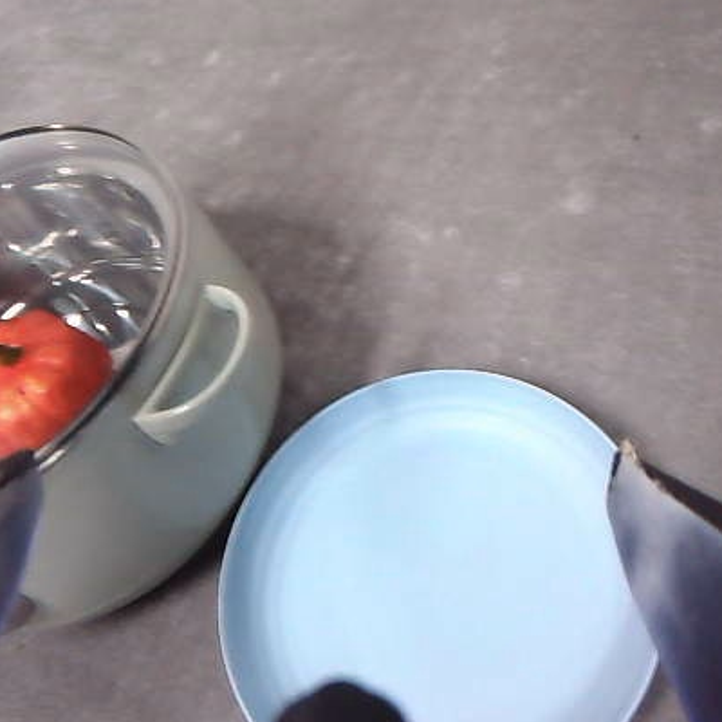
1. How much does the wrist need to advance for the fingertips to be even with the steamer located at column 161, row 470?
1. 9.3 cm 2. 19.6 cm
2. 19.6 cm
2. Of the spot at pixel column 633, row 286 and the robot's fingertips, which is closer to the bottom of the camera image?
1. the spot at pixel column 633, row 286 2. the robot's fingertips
2. the robot's fingertips
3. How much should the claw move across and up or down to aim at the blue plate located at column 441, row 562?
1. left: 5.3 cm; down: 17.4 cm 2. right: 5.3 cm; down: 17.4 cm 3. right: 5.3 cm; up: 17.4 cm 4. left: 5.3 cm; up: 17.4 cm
2. right: 5.3 cm; down: 17.4 cm
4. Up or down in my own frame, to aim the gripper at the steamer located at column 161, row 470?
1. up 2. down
2. down
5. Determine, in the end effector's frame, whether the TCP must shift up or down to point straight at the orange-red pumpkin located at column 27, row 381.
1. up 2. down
2. down
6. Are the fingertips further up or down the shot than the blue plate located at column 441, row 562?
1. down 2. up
2. up
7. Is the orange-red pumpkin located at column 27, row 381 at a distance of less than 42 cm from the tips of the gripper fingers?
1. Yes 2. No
1. Yes
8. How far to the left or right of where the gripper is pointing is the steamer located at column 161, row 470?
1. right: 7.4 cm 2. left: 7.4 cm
2. left: 7.4 cm
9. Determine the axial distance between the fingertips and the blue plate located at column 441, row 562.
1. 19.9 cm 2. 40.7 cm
1. 19.9 cm
